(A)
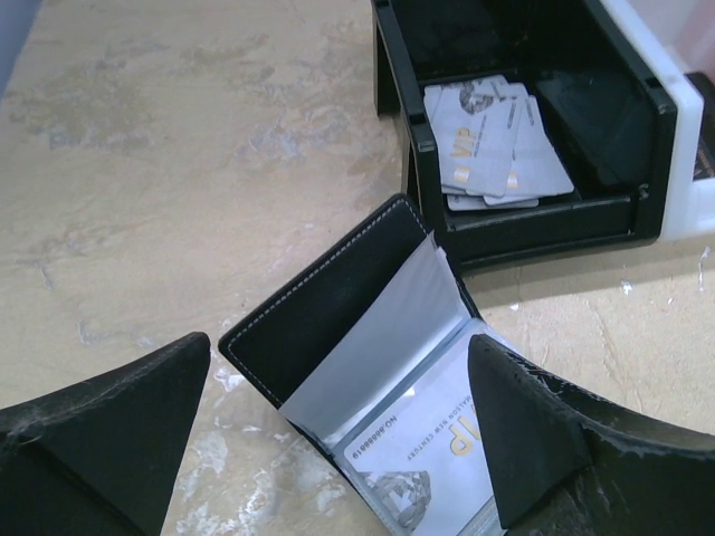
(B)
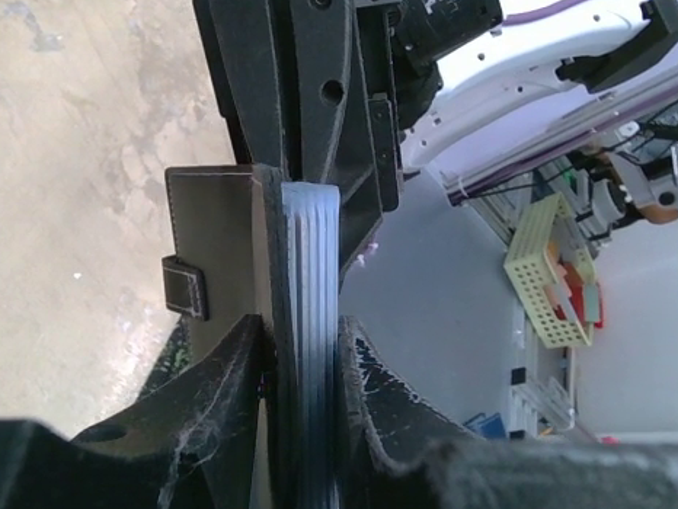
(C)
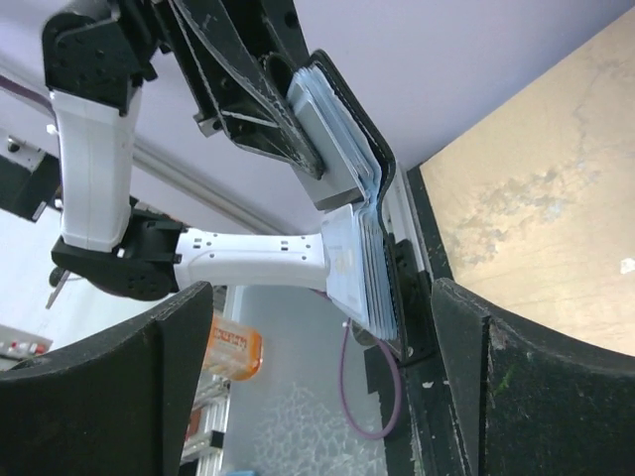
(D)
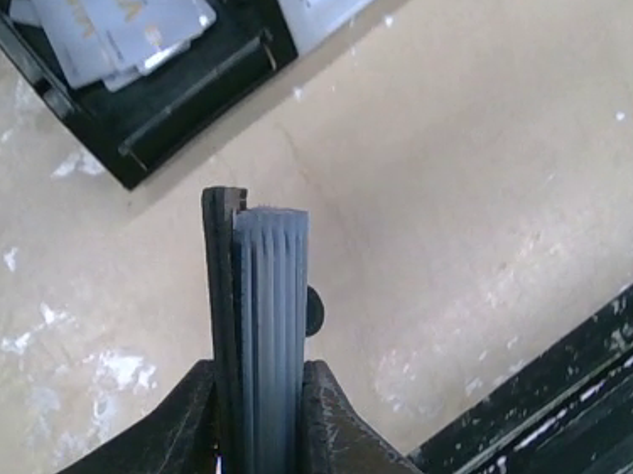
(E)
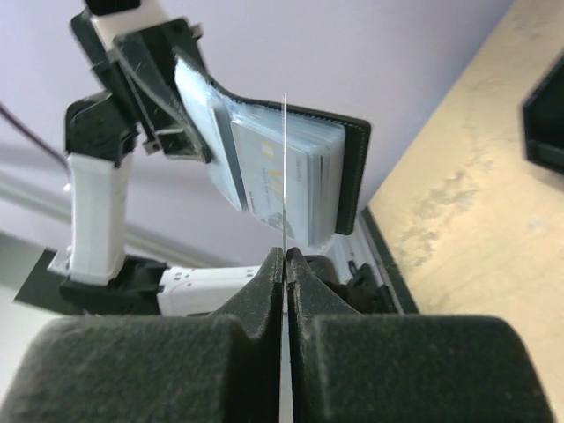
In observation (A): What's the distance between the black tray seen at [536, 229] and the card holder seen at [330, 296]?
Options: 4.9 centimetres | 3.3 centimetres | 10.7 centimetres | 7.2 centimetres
10.7 centimetres
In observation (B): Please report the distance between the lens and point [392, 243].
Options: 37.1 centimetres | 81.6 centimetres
81.6 centimetres
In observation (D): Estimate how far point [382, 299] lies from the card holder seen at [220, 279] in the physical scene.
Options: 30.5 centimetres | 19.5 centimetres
30.5 centimetres
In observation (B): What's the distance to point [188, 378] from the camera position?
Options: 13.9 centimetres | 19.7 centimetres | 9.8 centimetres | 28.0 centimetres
9.8 centimetres
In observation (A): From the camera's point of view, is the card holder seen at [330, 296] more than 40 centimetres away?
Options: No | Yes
No
